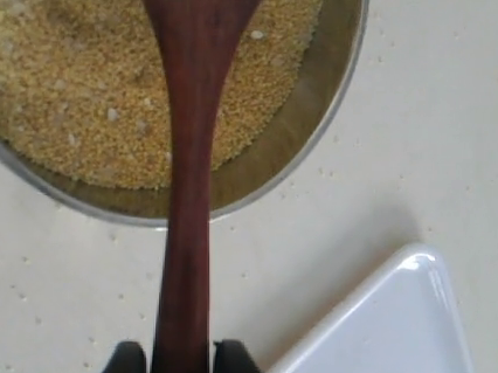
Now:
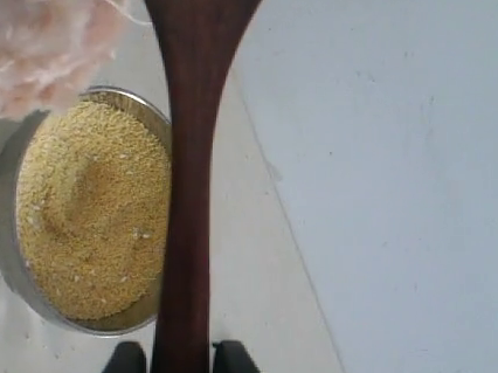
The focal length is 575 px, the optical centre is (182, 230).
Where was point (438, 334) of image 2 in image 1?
out of view
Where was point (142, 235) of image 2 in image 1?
[249, 33]
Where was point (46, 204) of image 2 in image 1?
out of view
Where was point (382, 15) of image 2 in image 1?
out of view
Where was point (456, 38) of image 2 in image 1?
out of view
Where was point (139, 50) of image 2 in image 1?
out of view
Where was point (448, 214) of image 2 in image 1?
out of view
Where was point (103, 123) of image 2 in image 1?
out of view
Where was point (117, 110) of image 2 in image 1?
out of view
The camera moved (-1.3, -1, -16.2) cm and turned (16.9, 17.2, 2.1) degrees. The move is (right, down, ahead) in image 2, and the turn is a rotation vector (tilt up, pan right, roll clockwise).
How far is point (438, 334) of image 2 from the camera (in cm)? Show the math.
Match in image 1: out of view, so can't triangulate
Depth ≈ 54.8 cm
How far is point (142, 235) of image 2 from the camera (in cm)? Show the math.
Match in image 1: (249, 33)
Lens distortion: small
With the camera's turn undone = (249, 33) rotated by (-16.9, -17.2, -2.1) degrees = (71, 211)
Parallax in x = 71 − 142 = -71 px
Pixels from centre = 71 − 182 = -111 px
Depth = (focal length × move right − pixels from centre × move ahead) / parallax = (575 × (-1.3) − (-111) × (-16.2)) / (-71) = (-747.5 − 1798.2) / (-71) = -2545.7 / (-71) = 35.9 cm
